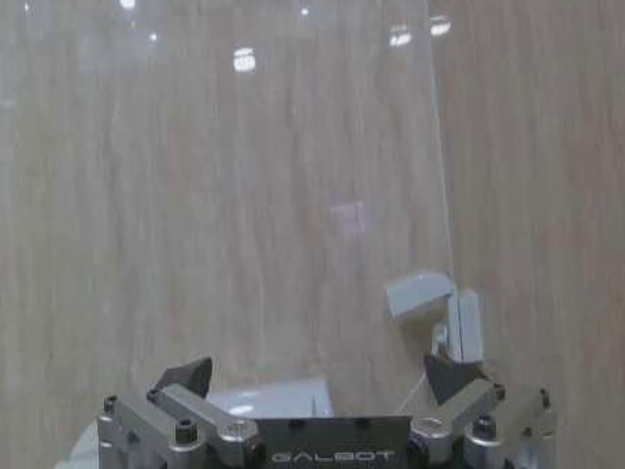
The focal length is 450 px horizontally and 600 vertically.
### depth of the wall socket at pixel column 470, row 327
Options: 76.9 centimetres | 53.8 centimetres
76.9 centimetres

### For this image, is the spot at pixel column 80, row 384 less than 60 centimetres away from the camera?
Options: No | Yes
No

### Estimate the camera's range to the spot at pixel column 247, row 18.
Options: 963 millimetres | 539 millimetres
963 millimetres

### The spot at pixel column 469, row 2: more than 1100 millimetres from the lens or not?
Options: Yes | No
No

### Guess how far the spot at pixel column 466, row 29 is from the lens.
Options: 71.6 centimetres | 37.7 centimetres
71.6 centimetres

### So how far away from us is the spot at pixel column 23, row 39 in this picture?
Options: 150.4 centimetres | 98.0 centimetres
98.0 centimetres

